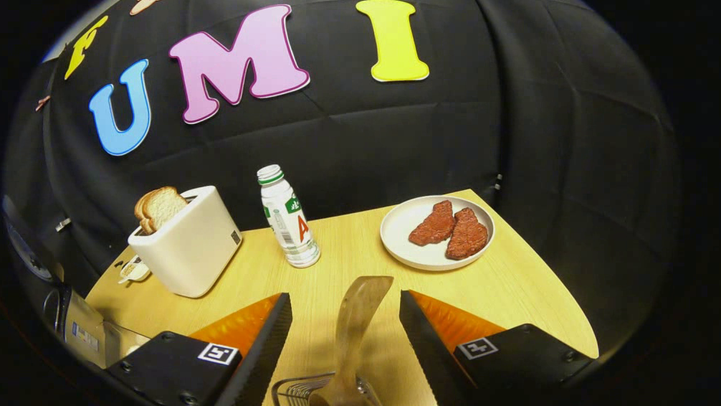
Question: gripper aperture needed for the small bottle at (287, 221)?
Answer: 5.7 centimeters

